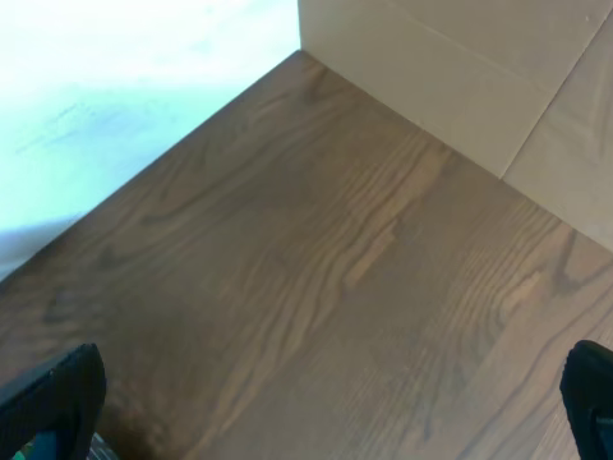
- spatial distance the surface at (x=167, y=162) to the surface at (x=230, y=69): 17.2cm.
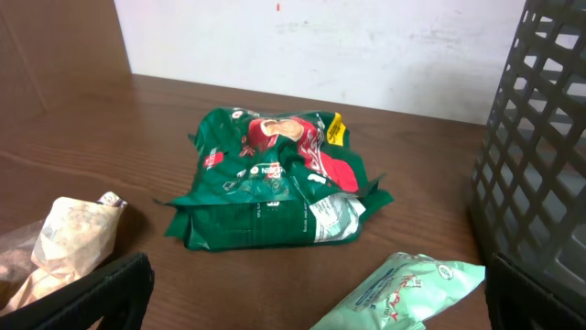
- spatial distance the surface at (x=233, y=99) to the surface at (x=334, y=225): 41.3cm.
